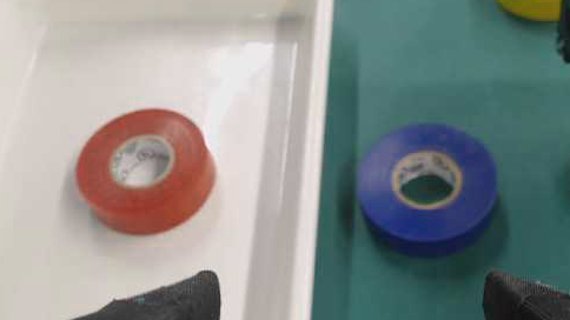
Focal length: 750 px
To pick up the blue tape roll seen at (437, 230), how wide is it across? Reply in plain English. Somewhere near 2.8 inches.
